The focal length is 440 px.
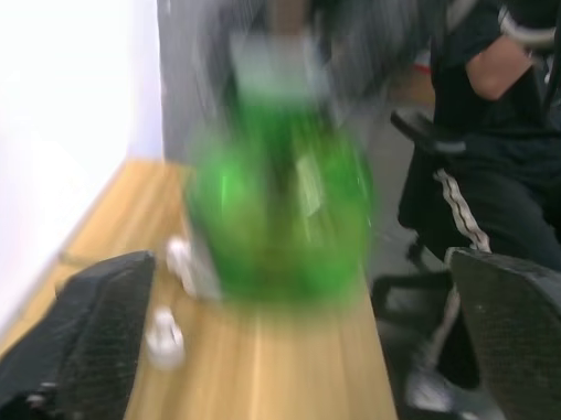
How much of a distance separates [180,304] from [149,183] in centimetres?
23.7

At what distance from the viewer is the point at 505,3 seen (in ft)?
0.828

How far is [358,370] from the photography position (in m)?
0.334

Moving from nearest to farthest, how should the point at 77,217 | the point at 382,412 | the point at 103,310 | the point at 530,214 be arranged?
1. the point at 103,310
2. the point at 382,412
3. the point at 77,217
4. the point at 530,214

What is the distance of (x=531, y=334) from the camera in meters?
0.073

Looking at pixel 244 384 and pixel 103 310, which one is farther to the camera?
pixel 244 384

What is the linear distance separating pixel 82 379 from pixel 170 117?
80.0 cm

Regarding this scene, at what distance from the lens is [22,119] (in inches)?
14.31

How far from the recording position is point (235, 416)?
0.954 feet

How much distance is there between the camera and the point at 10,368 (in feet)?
0.191

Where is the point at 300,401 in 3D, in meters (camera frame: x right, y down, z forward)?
(0.014, 0.137, 0.305)

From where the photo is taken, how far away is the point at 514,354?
0.256 feet

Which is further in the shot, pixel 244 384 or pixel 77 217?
pixel 77 217

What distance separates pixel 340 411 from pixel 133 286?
0.858 feet

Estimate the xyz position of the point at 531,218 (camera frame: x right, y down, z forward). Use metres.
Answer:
(0.487, 0.017, 0.857)

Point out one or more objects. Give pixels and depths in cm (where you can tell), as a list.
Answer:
- person (509, 109): 93.1 cm
- bottle (278, 218)

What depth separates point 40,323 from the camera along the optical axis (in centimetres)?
6.7

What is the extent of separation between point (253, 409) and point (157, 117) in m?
0.613
